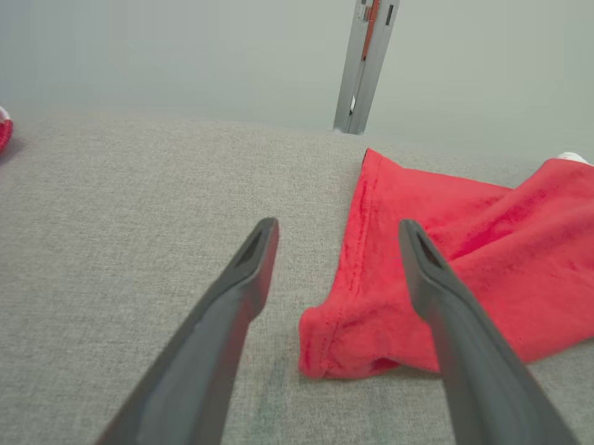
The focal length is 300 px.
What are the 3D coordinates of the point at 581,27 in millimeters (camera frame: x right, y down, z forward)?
(597, -412, 542)

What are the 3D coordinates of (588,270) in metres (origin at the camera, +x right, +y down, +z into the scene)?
(0.203, 0.034, 0.188)

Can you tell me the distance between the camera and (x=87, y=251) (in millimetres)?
195

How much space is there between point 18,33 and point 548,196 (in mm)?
878

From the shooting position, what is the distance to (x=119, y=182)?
24.7 centimetres

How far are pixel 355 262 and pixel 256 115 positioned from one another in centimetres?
56.1

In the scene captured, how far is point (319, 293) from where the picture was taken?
0.19m

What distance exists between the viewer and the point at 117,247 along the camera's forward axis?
0.20 meters

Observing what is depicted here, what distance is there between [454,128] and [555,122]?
0.892ft

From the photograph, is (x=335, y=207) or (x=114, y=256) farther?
(x=335, y=207)

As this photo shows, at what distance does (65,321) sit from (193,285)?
0.06 m

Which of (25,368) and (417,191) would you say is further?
(417,191)

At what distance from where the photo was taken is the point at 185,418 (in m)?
0.06

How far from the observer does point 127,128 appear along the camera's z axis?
12.74 inches

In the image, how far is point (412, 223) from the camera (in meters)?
0.10

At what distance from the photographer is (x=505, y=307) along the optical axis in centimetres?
16.2

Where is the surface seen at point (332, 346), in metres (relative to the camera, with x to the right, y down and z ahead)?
(0.016, 0.056, 0.138)

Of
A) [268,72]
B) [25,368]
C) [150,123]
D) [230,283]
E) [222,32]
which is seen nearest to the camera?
[230,283]

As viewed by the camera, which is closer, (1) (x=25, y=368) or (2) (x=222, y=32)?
(1) (x=25, y=368)

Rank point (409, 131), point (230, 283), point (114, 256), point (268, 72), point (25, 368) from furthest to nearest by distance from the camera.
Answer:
1. point (409, 131)
2. point (268, 72)
3. point (114, 256)
4. point (25, 368)
5. point (230, 283)

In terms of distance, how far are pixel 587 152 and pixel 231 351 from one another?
3.553 ft

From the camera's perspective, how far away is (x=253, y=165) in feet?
0.93

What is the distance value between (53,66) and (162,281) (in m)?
0.68
